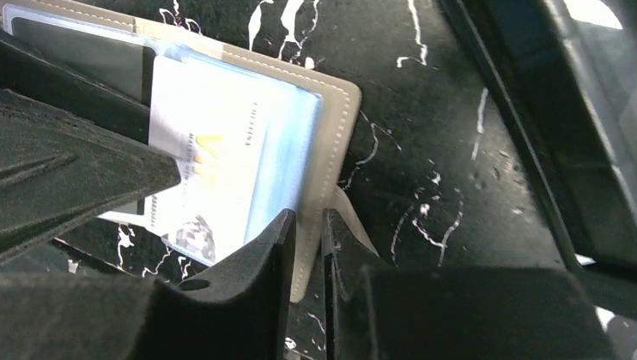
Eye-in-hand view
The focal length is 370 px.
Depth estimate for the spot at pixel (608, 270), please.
9.8cm
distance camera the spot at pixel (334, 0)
13.3cm
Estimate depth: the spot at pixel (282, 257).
10.2cm
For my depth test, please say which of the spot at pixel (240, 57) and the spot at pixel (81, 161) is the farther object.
The spot at pixel (240, 57)
